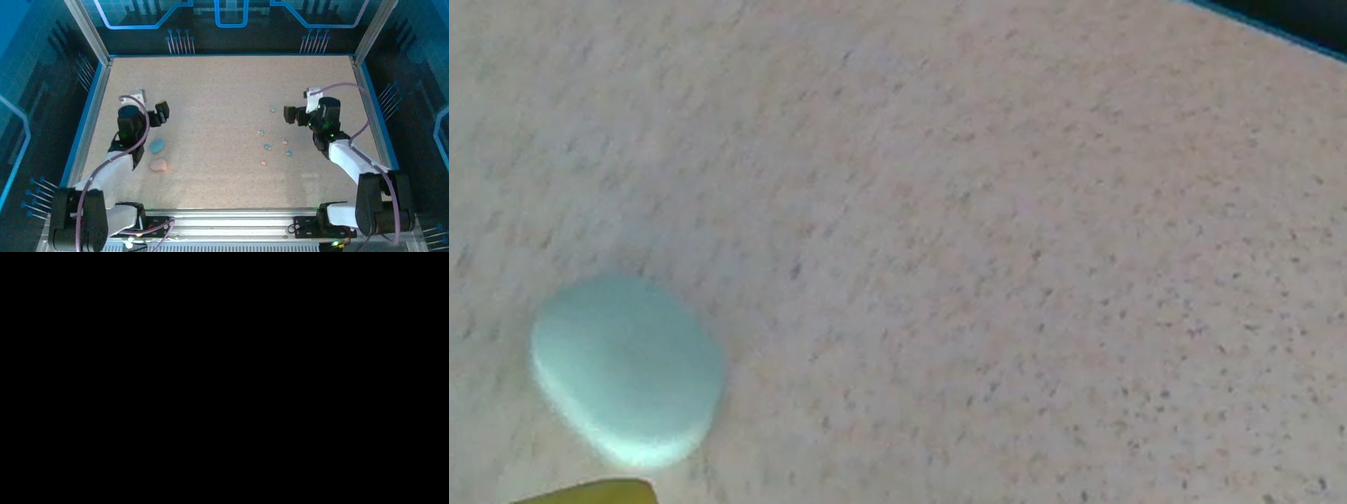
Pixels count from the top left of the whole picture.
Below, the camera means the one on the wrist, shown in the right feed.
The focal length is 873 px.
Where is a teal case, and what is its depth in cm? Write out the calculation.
Position in the image: (624, 371)
Opposite edges: (555, 295), (701, 440)
Size in pixels = sqrt((701 - 555)^2 + (440 - 295)^2) = 206 px
Physical size: about 6.0 cm
Distance = focal length * physical size / size in pixels = 873 * 6.0 / 206 = 25.4 cm
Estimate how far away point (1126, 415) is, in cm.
31.6
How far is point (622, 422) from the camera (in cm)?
23.8
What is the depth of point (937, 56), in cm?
39.7
